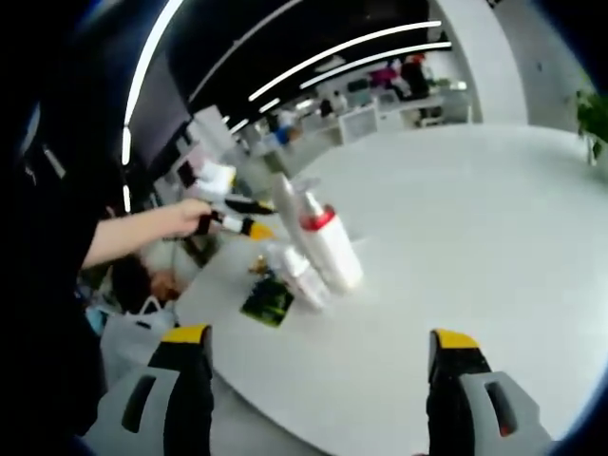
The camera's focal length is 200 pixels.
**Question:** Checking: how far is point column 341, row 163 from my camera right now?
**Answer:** roughly 0.80 meters

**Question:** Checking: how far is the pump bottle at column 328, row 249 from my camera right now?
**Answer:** roughly 0.24 meters

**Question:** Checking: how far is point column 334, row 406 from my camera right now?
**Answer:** roughly 0.16 meters

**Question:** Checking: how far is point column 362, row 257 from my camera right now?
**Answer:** roughly 0.33 meters

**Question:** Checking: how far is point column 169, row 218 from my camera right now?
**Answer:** roughly 0.30 meters

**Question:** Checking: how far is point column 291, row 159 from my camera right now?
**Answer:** roughly 2.86 meters

